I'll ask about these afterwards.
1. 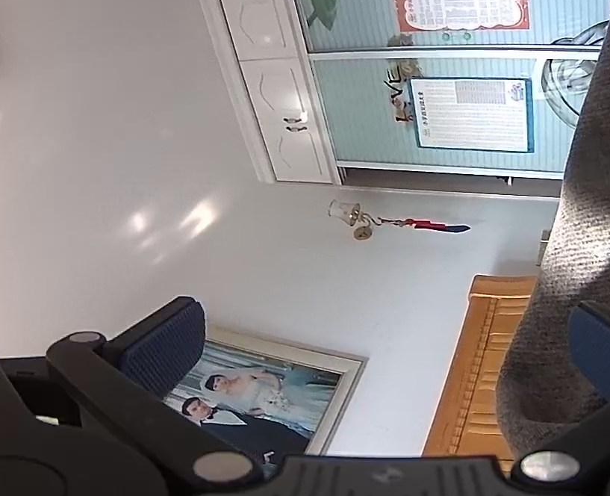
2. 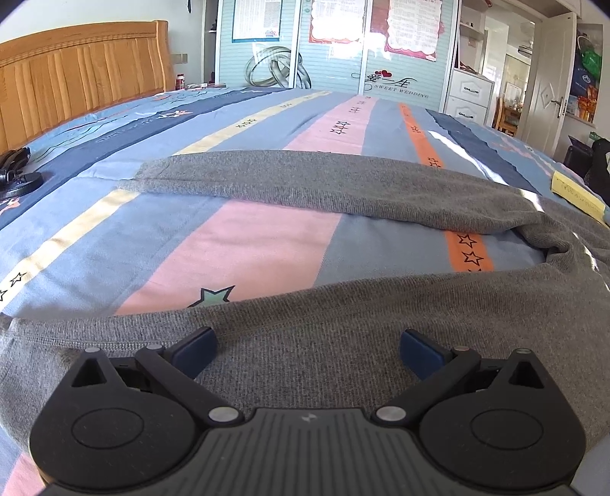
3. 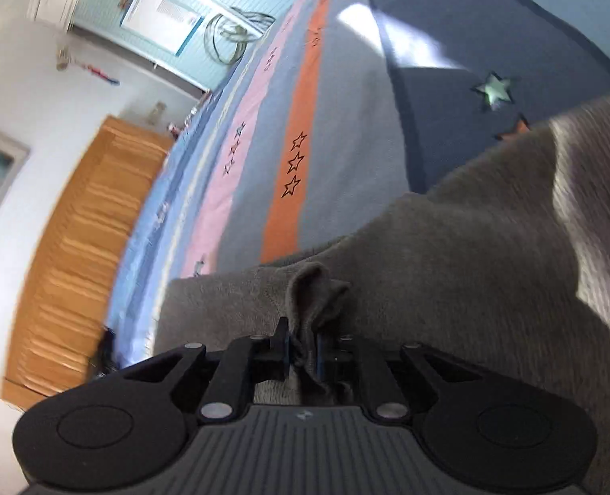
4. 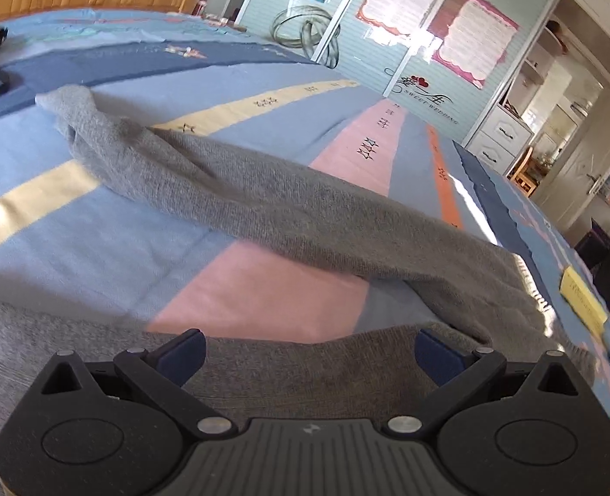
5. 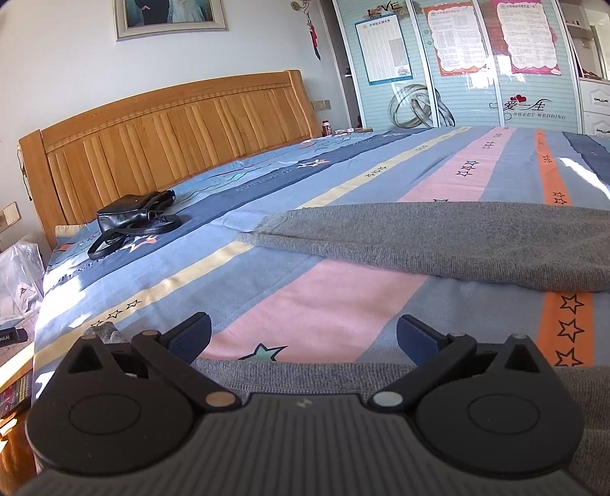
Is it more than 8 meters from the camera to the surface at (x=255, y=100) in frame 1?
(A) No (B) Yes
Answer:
A
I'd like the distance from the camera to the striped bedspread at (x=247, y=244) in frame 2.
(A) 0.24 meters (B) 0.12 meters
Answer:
A
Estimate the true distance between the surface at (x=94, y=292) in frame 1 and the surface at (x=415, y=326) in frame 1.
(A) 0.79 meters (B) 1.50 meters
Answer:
B
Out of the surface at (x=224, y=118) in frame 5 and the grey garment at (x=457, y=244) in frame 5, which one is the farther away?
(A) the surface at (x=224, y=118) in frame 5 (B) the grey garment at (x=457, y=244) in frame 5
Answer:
A
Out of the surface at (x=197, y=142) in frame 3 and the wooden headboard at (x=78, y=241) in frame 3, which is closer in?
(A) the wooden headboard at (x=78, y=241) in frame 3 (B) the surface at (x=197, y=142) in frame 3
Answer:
B
